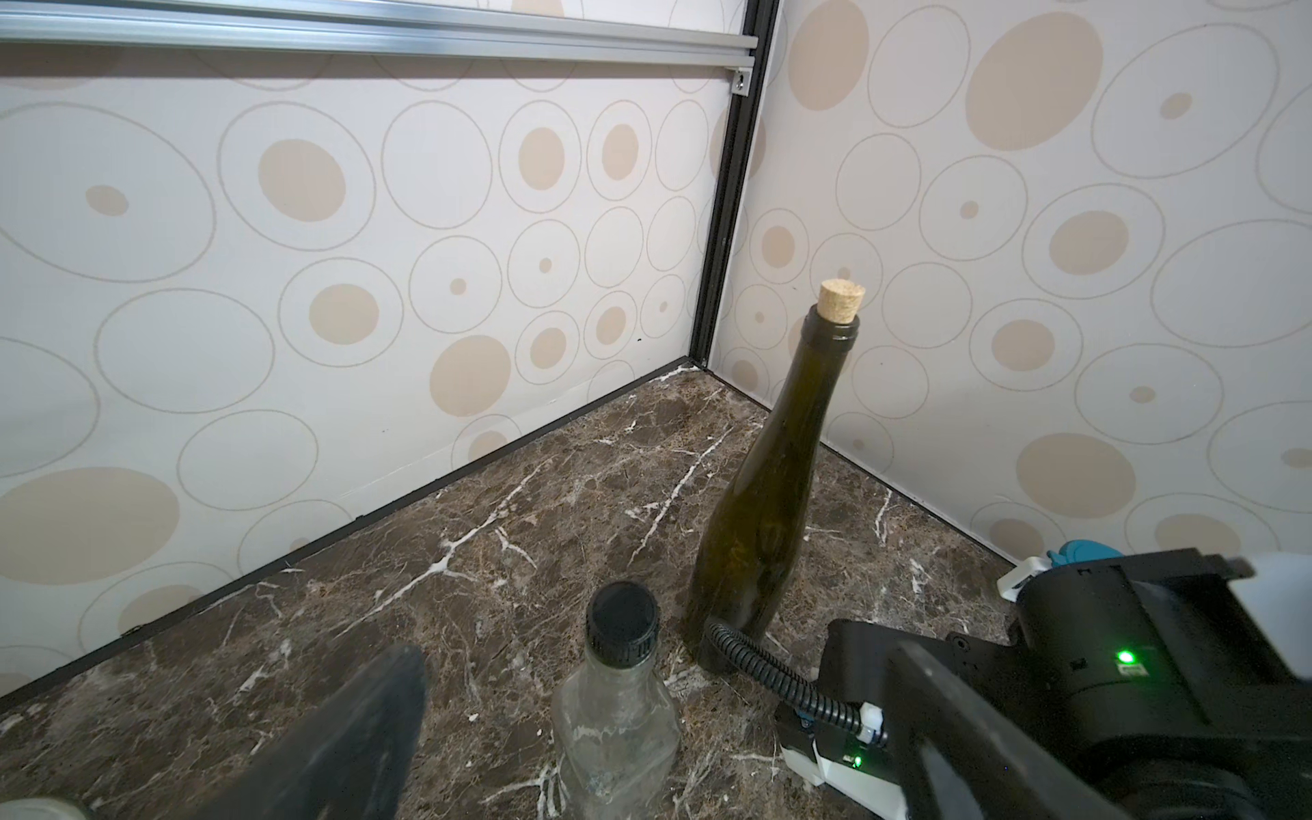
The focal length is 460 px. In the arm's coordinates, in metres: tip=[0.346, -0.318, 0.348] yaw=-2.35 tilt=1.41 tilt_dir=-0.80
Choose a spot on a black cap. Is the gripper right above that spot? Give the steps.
Black cap: pixel (624, 626)
Where the gripper would land: below the image
Offset right in the image ≈ -0.003 m
Offset up in the image ≈ 0.046 m
Image right, in the arm's axes = (cos(yaw), sin(yaw)) = (cos(-2.35), sin(-2.35)) = (-0.703, -0.711)
Image up, in the arm's axes = (-sin(yaw), cos(yaw)) = (0.711, -0.703)
Move = offset right × image right + offset up × image up = -0.003 × (-0.703, -0.711) + 0.046 × (0.711, -0.703) = (0.035, -0.030) m
New position = tip + move = (0.346, -0.318) + (0.035, -0.030) = (0.381, -0.348) m
Length of the move = √(0.035² + (-0.030)²) = 0.046 m
Lined up (within 0.02 m)? 0.046 ≥ 0.02, so no
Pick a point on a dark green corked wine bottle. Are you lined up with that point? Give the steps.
Dark green corked wine bottle: pixel (766, 511)
Where the gripper would land: below the image
Offset right in the image ≈ 0.093 m
Offset up in the image ≈ 0.166 m
Image right, in the arm's axes = (cos(yaw), sin(yaw)) = (cos(-2.35), sin(-2.35)) = (-0.703, -0.711)
Image up, in the arm's axes = (-sin(yaw), cos(yaw)) = (0.711, -0.703)
Move = offset right × image right + offset up × image up = 0.093 × (-0.703, -0.711) + 0.166 × (0.711, -0.703) = (0.053, -0.183) m
New position = tip + move = (0.346, -0.318) + (0.053, -0.183) = (0.399, -0.501) m
Length of the move = √(0.053² + (-0.183)²) = 0.191 m
Lined up (within 0.02 m)? 0.191 ≥ 0.02, so no
